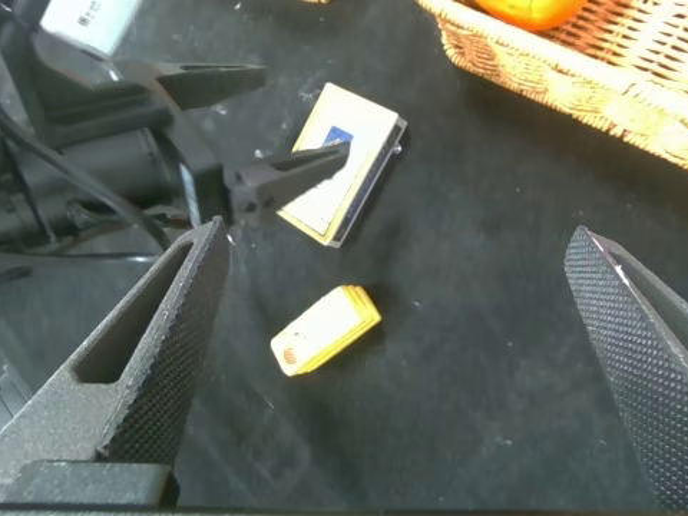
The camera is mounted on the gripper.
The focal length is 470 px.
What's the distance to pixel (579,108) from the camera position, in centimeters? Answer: 24.8
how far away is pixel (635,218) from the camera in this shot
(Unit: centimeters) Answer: 24.4
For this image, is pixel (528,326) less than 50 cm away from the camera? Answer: yes
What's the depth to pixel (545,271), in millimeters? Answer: 262
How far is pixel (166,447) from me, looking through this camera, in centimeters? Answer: 8.6
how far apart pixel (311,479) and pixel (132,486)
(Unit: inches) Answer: 11.2
